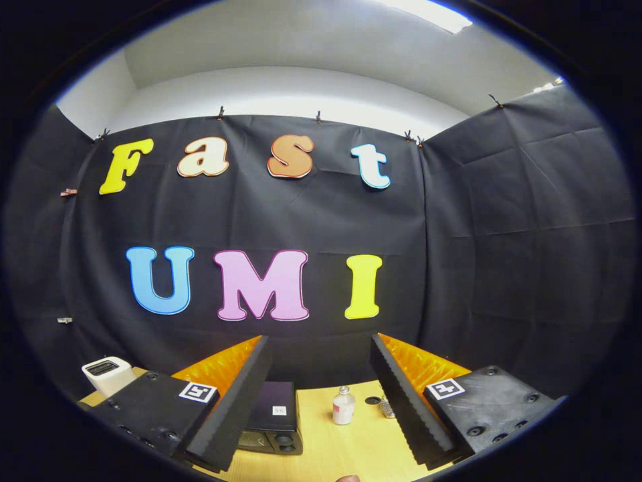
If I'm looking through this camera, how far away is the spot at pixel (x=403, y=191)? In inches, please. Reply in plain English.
Roughly 40.2 inches from the viewpoint.

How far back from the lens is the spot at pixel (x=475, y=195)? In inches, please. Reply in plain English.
It's 31.6 inches away.

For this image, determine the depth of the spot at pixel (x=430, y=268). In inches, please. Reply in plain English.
That's 37.4 inches.

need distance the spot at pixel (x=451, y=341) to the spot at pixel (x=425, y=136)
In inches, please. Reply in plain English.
Approximately 55.3 inches.

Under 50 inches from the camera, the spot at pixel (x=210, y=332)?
Yes

